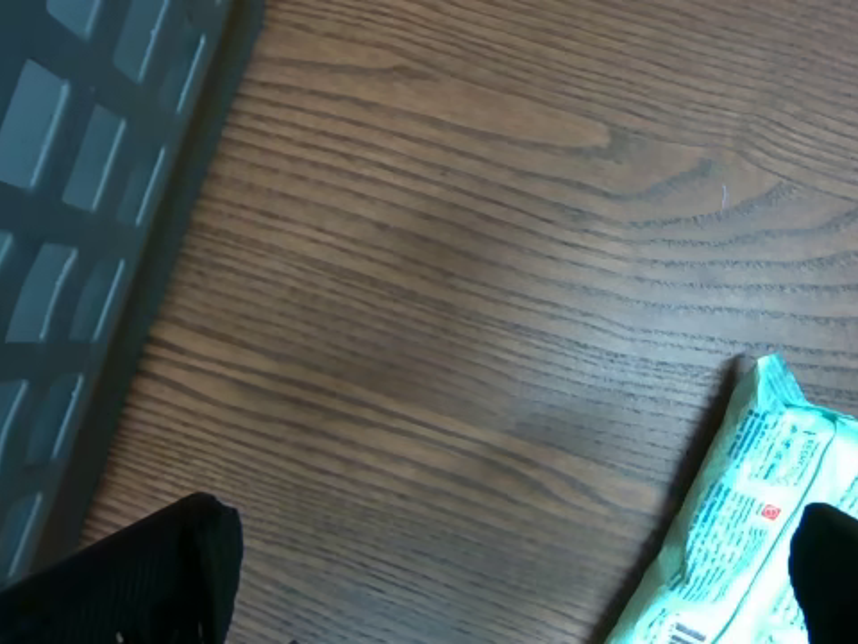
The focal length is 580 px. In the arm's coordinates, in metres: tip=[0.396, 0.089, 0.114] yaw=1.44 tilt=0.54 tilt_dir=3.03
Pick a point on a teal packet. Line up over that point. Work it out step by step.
Teal packet: at (796, 457)
Spot straight below the gripper: (511, 443)
Gap right in the image ~ 0.091 m
Gap up in the image ~ 0.000 m
Image right, in the arm's axes = (cos(yaw), sin(yaw)) = (cos(1.44), sin(1.44)) = (0.130, 0.991)
Image up, in the arm's axes = (-sin(yaw), cos(yaw)) = (-0.991, 0.130)
Move = gap right * image right + gap up * image up = 0.091 * (0.130, 0.991) + 0.000 * (-0.991, 0.130) = (0.012, 0.090) m
Target = tip + move = (0.396, 0.089) + (0.012, 0.090) = (0.408, 0.179) m
Length of the move = sqrt(0.012**2 + 0.090**2) = 0.091 m
Lined up already (within 0.02 m)? 0.091 >= 0.02, so no
